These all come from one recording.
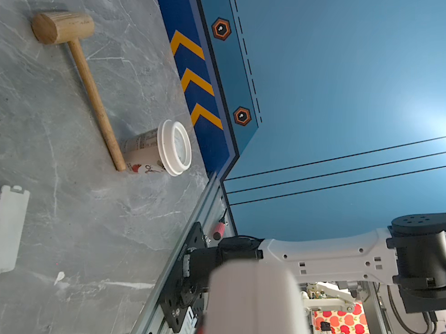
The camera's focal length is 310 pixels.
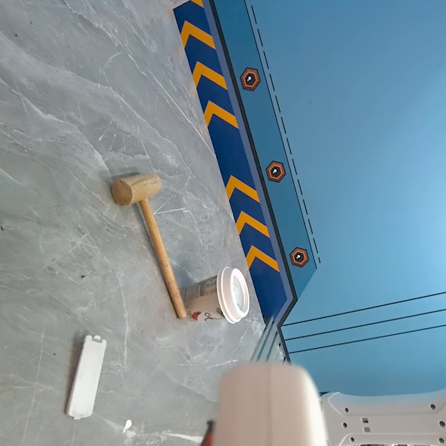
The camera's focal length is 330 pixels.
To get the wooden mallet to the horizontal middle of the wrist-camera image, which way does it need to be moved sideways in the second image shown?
right

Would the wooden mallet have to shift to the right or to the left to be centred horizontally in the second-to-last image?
right

